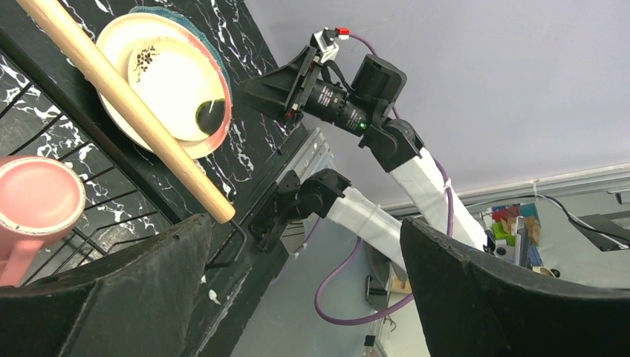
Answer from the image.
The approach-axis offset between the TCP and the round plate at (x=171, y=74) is 33 cm.
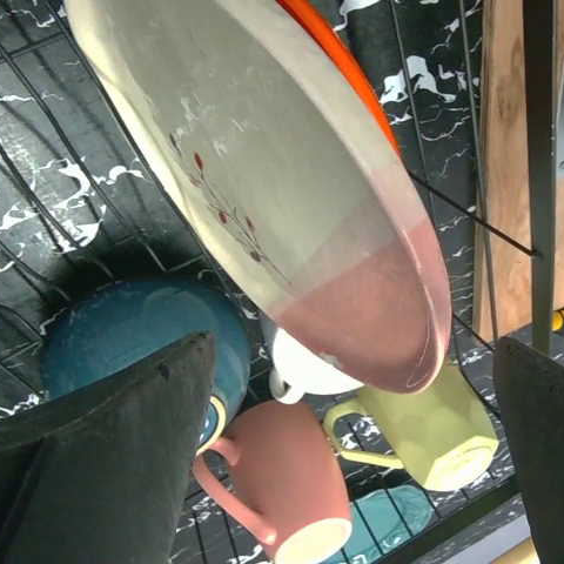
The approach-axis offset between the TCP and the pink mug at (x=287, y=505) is 2 cm.
